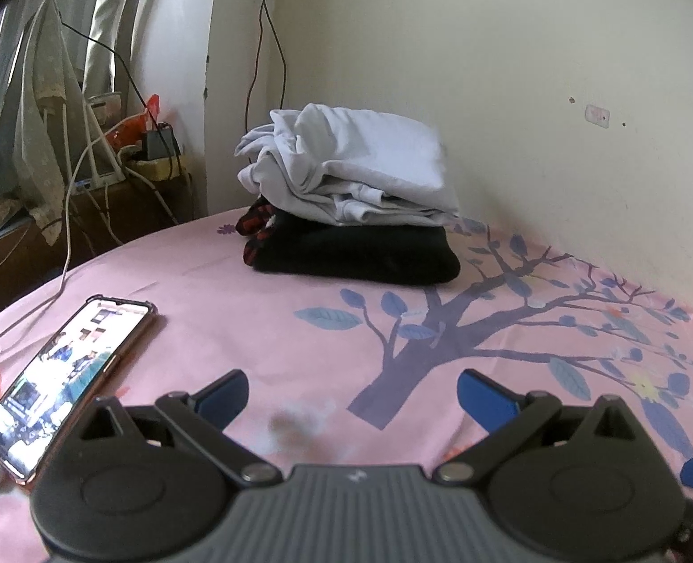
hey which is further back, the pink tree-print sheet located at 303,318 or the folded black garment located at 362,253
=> the folded black garment
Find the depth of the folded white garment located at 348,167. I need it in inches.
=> approx. 11.8 inches
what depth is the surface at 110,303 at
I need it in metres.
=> approx. 0.227 metres
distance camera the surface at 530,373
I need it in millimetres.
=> approx. 205 millimetres
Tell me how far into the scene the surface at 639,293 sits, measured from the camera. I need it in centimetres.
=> approx. 35.8 centimetres
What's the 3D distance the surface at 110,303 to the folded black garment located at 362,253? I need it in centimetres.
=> approx. 22.1 centimetres
